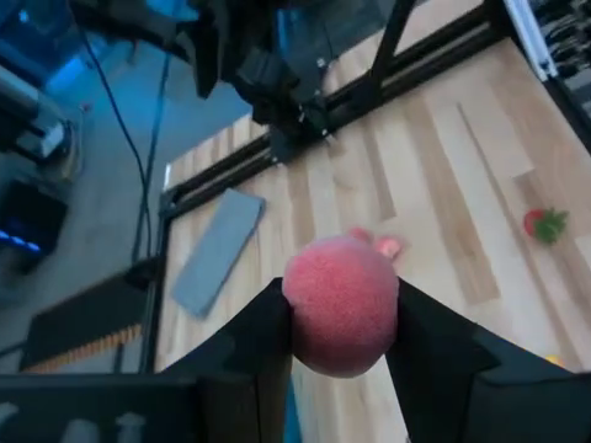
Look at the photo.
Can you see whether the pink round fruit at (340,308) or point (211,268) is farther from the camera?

point (211,268)

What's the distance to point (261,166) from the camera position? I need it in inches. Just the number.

30.5

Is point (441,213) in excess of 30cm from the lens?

Yes

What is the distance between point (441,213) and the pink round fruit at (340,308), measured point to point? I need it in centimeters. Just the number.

47.1

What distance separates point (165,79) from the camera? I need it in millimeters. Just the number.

3570

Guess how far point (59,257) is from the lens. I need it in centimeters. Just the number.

320.2

